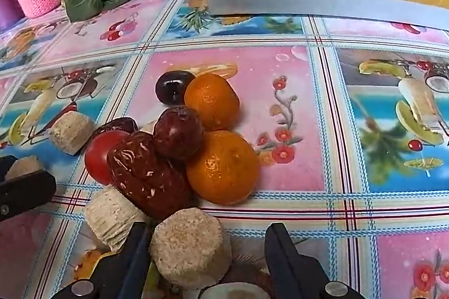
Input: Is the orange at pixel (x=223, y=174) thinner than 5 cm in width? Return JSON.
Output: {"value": true}
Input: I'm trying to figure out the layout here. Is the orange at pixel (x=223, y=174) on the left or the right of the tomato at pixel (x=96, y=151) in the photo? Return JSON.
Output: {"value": "right"}
